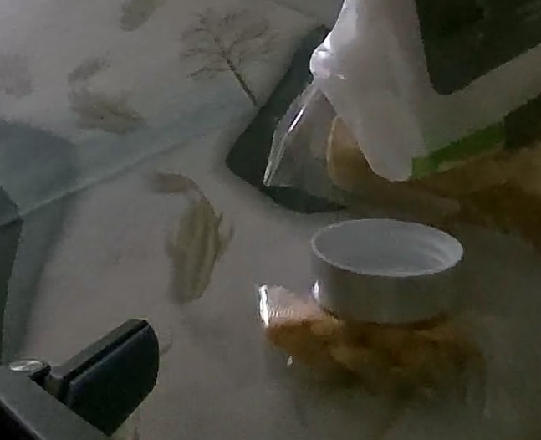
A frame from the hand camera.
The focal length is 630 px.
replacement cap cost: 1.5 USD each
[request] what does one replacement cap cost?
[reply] 1.5 USD
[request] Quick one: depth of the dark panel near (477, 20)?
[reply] 144 millimetres
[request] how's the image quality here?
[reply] It's dim and a bit soft, with grainy detail.
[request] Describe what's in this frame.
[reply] A pale surface with fish and tree artwork holds some clear plastic packaging with brownish contents and a white cap, with a black gripper part at the lower left.
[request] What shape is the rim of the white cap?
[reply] The rim is round, and looks oval from this angle.
